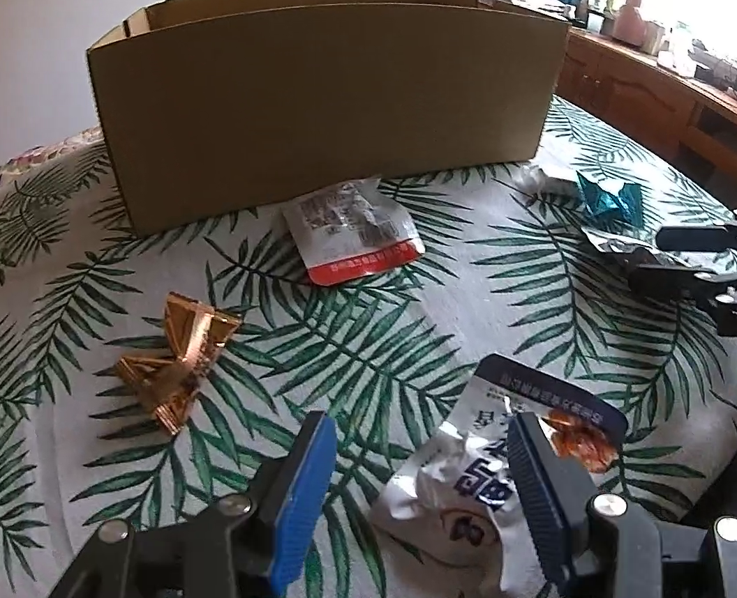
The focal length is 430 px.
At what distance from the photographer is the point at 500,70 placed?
0.803 feet

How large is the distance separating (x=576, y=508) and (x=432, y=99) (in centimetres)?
24.4

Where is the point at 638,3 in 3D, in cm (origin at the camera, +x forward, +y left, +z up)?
(109.0, -97.0, 115.0)

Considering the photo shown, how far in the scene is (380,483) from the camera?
0.142 m

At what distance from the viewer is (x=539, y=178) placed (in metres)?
0.285

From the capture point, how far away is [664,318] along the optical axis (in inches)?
7.82

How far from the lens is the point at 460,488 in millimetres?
122

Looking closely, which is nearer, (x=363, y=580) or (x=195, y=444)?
(x=363, y=580)

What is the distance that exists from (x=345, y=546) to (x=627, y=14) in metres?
1.831

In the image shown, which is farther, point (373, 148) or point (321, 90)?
point (373, 148)

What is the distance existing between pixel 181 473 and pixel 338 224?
14.2 centimetres

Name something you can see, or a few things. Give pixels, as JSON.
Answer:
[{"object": "crumpled white-and-blue snack pouch", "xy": [499, 476]}]

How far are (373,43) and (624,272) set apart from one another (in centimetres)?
19.9

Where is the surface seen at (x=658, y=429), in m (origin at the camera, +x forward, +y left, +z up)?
(0.150, -0.126, -0.058)

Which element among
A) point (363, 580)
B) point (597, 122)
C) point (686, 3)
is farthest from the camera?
point (686, 3)

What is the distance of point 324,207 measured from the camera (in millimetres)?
229

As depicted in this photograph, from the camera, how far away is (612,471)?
0.139 m

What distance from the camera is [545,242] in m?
0.243
